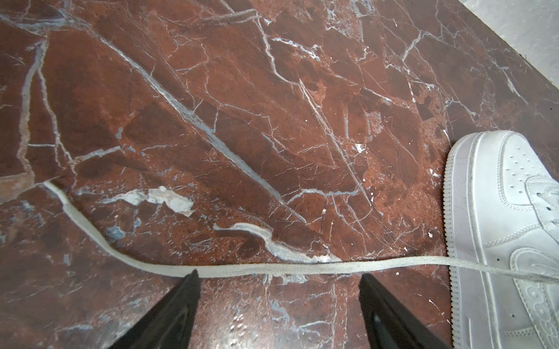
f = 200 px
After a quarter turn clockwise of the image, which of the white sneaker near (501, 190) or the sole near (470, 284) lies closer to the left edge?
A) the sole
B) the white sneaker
A)
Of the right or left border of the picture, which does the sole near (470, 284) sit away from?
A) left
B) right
A)
